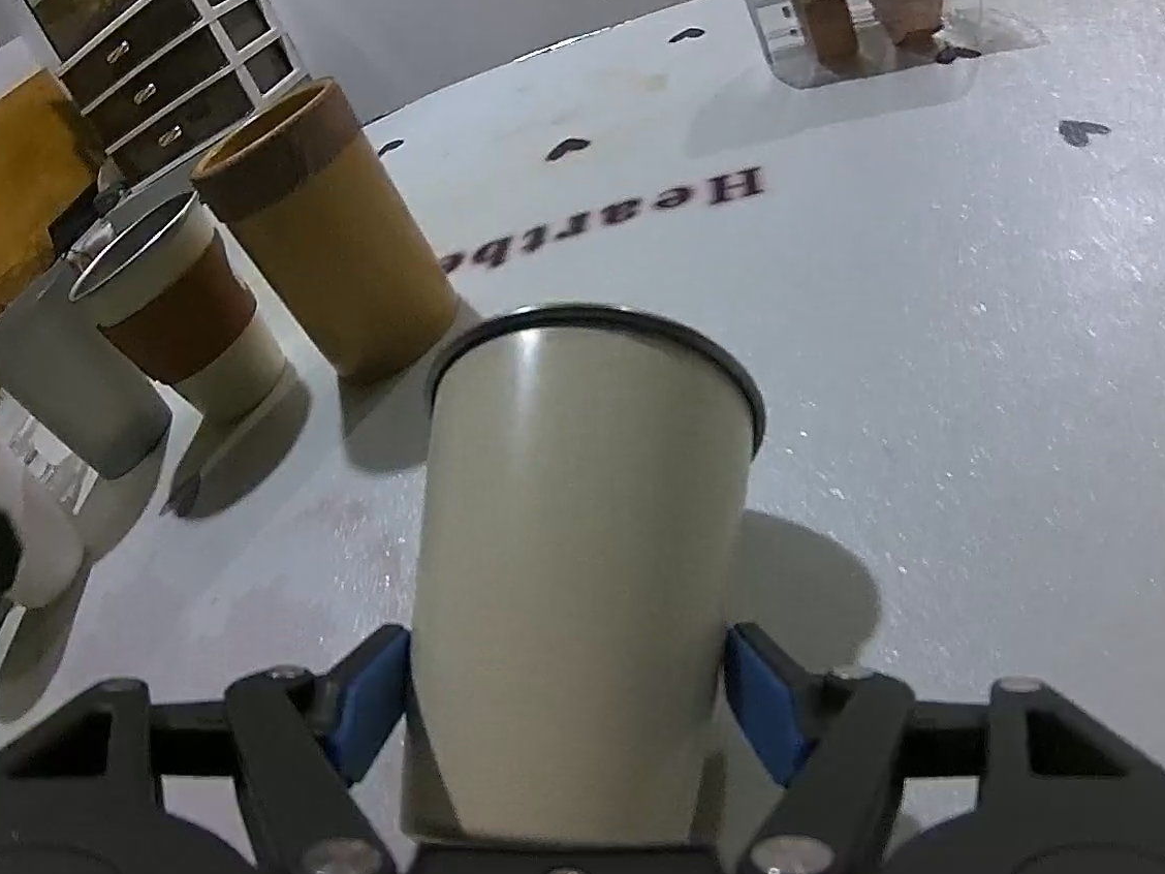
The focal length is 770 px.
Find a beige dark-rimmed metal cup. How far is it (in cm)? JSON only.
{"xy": [577, 558], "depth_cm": 11.1}
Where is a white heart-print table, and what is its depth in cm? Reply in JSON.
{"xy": [1073, 351], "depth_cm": 18.4}
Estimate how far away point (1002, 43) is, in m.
0.320
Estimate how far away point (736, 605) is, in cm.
18.0
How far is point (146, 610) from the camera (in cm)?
28.0
